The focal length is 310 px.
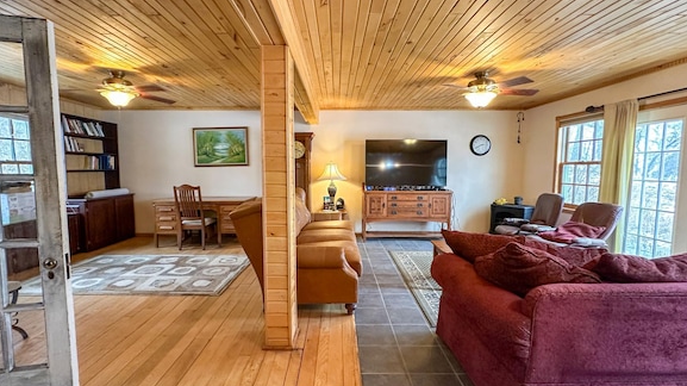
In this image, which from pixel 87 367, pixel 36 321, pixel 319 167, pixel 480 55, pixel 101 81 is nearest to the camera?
pixel 36 321

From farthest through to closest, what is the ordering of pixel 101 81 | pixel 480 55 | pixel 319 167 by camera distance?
pixel 319 167 > pixel 101 81 > pixel 480 55

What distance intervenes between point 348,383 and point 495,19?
2.74m

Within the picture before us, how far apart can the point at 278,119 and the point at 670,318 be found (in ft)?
7.41

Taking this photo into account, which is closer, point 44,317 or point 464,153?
point 44,317

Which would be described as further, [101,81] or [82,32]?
[101,81]

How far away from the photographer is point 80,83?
12.9 feet

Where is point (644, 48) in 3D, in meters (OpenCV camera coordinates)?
(2.81, -1.35, 3.00)

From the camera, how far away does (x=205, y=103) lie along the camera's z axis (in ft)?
17.2

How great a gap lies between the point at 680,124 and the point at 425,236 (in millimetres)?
3470

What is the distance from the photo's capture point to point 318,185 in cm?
579

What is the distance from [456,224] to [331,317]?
3.87m

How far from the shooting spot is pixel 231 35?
261cm

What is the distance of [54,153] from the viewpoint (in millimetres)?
1431

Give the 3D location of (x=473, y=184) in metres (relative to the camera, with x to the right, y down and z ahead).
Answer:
(2.39, -0.16, 5.84)

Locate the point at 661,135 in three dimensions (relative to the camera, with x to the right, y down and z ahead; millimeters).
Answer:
(3528, -641, 3569)

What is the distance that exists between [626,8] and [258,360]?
355cm

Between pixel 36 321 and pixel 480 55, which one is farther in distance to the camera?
pixel 480 55

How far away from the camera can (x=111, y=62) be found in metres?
3.19

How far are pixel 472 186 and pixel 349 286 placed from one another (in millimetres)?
3990

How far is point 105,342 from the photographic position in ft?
7.68

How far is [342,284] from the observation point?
273 centimetres

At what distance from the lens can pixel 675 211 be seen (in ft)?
11.1
